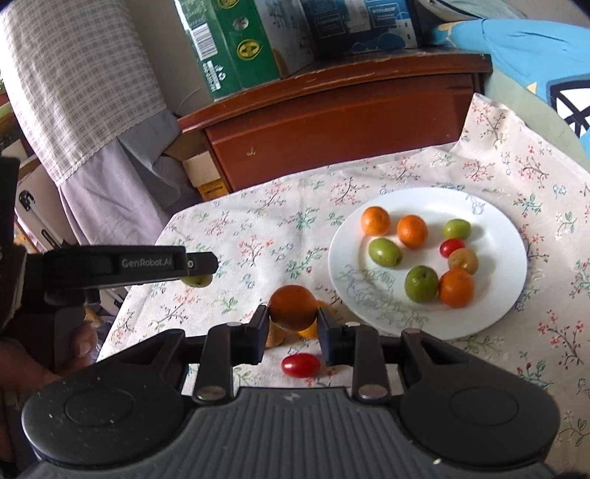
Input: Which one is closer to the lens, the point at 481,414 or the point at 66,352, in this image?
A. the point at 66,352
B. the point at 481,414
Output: B
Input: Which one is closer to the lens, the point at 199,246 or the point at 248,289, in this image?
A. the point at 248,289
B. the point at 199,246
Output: A
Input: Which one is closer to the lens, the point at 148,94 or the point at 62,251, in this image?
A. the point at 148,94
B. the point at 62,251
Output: B
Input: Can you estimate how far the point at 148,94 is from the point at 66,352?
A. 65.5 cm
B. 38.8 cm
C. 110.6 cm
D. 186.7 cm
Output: A
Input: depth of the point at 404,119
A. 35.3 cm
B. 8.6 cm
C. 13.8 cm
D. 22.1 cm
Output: A
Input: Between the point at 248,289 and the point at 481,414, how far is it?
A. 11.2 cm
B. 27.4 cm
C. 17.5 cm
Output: B
